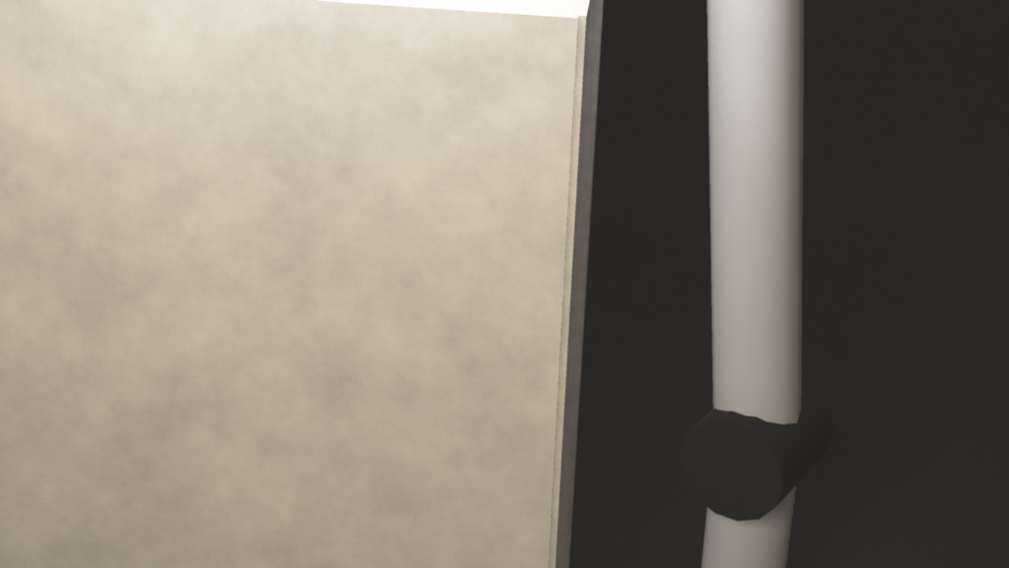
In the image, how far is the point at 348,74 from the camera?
1.26 meters

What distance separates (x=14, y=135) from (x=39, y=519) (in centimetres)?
30.9

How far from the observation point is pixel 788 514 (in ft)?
5.36

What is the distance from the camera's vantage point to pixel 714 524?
1.64 metres

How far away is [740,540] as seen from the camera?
64.11 inches

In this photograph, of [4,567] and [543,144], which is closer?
[543,144]

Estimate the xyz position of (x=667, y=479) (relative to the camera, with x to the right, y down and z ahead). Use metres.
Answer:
(0.162, 0.194, 1.932)

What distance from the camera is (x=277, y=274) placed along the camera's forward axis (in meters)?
1.33

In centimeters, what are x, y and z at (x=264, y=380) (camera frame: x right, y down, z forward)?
(-16.9, 6.8, 137.0)

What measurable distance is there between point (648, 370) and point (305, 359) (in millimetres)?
820

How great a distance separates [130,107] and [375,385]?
25.6 cm

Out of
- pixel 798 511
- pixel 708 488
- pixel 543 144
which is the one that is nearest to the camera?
pixel 543 144

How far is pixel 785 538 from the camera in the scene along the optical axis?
1.64 meters

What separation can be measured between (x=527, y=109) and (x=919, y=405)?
95.7 cm

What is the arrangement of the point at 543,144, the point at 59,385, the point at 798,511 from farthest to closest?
the point at 798,511, the point at 59,385, the point at 543,144

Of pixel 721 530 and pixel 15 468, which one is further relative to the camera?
pixel 721 530

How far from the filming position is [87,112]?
50.74 inches

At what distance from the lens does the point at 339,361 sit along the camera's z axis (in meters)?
1.36

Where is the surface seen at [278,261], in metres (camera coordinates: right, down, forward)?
(-0.153, -0.015, 1.325)

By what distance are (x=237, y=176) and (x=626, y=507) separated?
0.72m

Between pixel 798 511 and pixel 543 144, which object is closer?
pixel 543 144

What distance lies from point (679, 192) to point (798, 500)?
0.72 meters

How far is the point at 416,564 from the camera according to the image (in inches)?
56.22
